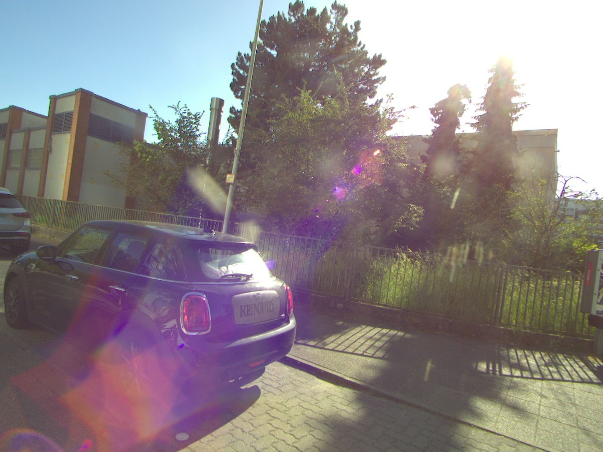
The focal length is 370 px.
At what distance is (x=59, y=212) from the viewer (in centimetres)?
1360

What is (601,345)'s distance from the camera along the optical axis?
634 cm

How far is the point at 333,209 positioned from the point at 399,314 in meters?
3.56

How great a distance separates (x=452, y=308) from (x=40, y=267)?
260 inches

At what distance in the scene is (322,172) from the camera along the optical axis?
34.5ft

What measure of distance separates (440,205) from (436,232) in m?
1.17

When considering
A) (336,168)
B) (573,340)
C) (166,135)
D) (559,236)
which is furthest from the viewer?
(166,135)

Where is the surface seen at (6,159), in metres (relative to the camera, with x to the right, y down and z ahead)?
(-17.03, -3.71, 21.12)

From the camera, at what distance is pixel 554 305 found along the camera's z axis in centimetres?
738

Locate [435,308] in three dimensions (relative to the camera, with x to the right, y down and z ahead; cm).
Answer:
(250, 149, 699)

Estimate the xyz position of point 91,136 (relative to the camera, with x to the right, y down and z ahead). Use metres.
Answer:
(-9.70, -3.95, 17.06)

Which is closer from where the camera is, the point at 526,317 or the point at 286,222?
the point at 526,317

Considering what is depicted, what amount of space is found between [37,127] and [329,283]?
1918 centimetres

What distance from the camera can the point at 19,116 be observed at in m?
21.4

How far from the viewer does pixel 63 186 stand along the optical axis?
1688 centimetres

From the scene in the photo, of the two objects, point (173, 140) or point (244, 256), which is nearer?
point (244, 256)

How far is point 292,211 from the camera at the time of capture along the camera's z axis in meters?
10.7

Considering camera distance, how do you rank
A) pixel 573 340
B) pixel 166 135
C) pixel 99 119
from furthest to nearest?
pixel 99 119 > pixel 166 135 > pixel 573 340

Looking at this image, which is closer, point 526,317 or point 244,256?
point 244,256

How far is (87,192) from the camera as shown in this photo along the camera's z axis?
1715cm

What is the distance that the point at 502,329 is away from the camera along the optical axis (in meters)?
6.45

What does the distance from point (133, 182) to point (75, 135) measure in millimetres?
4097

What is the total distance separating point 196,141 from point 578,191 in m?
12.8
